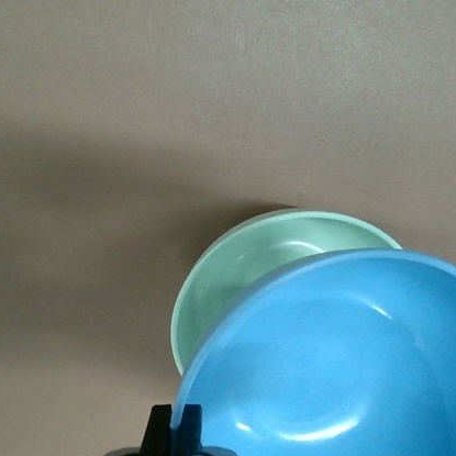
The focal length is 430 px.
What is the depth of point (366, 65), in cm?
21.9
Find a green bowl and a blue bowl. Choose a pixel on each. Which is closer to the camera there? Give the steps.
Green bowl: at (248, 269), depth ≈ 24.5 cm
Blue bowl: at (365, 385), depth ≈ 19.0 cm
Depths: 19.0 < 24.5
Closer: blue bowl
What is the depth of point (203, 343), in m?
0.14
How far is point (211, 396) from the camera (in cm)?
18.0
